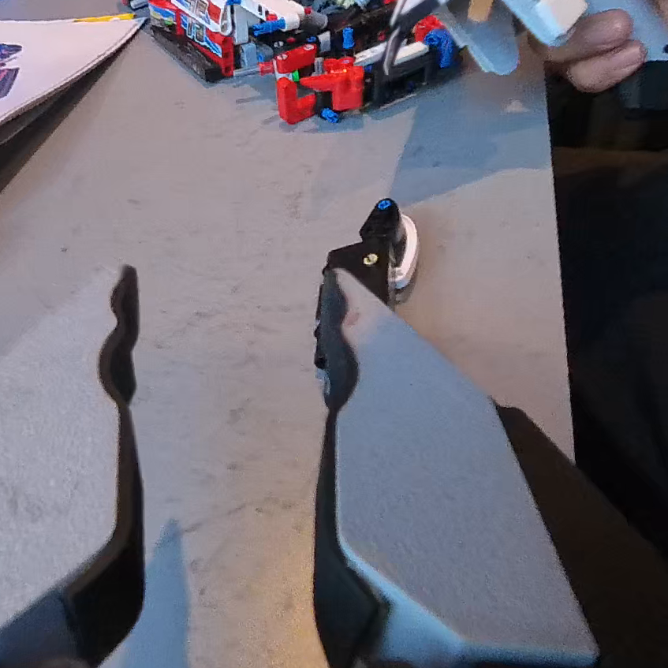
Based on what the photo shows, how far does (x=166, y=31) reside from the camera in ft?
1.358

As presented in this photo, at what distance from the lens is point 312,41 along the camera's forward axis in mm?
349

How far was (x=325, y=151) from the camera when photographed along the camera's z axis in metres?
0.323

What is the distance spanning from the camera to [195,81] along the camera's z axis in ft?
1.261

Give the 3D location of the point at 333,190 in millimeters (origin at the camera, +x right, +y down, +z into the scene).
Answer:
(-3, -67, 299)

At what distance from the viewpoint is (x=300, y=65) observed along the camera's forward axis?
343 millimetres

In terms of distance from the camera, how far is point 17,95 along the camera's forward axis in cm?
36.3

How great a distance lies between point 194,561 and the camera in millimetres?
181

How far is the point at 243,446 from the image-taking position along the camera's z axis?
0.680 ft

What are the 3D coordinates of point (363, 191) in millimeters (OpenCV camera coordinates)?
(11, -66, 298)

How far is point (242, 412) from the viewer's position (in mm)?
216

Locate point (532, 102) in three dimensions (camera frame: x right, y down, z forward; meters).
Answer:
(0.096, -0.117, 0.341)

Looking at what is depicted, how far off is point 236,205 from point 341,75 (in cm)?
8.7
